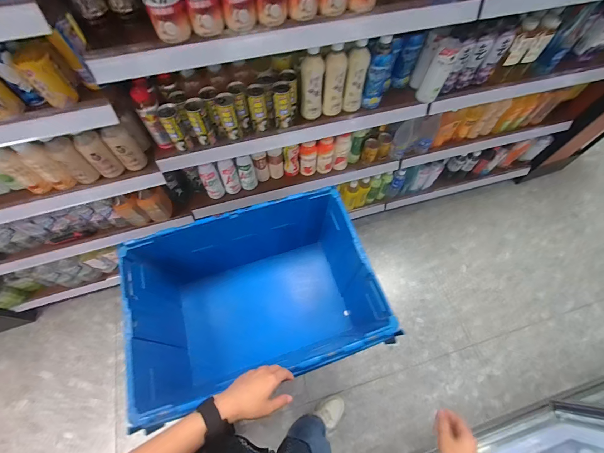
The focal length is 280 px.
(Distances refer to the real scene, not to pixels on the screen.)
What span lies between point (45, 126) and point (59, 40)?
0.684 ft

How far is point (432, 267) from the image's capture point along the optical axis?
1433 millimetres

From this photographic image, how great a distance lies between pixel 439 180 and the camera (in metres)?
1.413

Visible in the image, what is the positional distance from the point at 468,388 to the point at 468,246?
2.233 feet

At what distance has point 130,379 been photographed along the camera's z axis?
0.574 meters

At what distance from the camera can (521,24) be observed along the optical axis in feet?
2.683

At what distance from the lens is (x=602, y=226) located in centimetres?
151.9

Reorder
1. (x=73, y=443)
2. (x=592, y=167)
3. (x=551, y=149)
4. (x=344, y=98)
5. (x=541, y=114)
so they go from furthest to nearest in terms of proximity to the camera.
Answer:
(x=592, y=167) → (x=551, y=149) → (x=541, y=114) → (x=73, y=443) → (x=344, y=98)

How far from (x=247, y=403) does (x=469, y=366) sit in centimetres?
119.2

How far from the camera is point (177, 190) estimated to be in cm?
104.5

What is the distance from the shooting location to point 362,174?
1.206 m

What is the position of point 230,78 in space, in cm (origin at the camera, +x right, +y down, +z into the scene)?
(-19.8, -40.8, 76.4)

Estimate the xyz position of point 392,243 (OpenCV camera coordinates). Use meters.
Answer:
(0.485, 0.089, 1.486)

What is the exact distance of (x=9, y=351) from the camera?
4.090 feet

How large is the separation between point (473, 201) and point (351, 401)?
121.2 centimetres

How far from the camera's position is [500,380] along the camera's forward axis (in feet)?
3.895

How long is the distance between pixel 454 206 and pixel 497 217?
238mm

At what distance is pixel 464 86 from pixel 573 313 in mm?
1219

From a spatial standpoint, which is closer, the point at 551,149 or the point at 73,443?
the point at 73,443

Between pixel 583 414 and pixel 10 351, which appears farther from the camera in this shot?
pixel 10 351

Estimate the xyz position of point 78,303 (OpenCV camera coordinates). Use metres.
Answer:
(-1.035, 0.359, 1.284)

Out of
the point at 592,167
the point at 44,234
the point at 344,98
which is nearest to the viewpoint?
the point at 344,98

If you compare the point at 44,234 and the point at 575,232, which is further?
the point at 575,232
